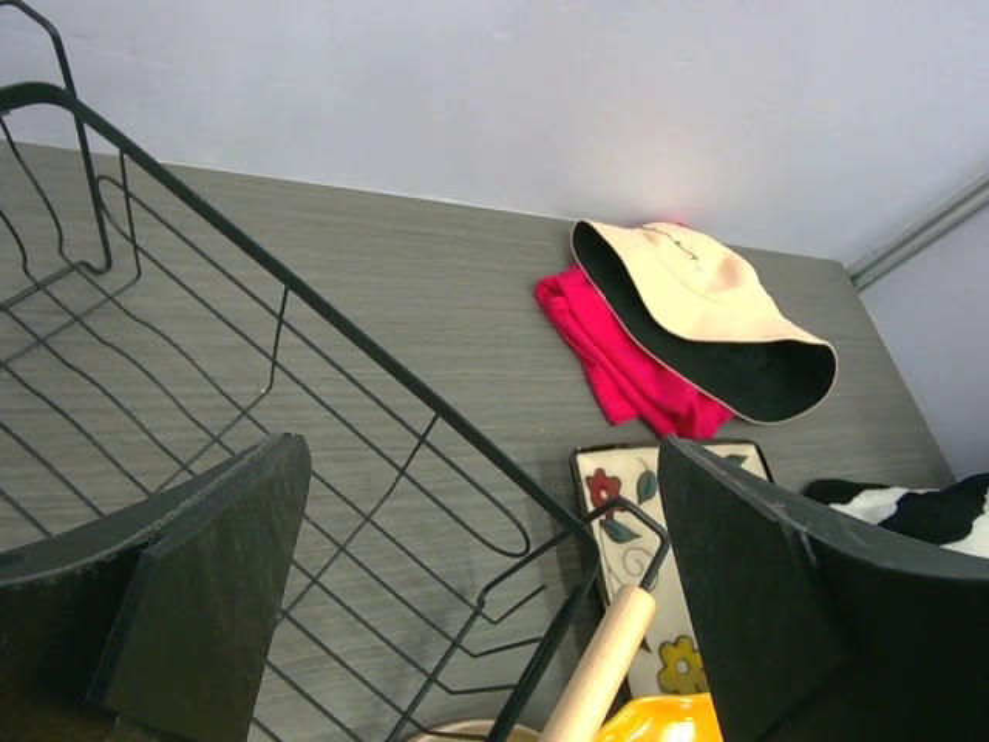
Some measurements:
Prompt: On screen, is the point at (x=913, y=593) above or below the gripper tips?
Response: below

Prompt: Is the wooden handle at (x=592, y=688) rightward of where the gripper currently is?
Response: yes

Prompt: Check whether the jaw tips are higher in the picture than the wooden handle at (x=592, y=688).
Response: yes

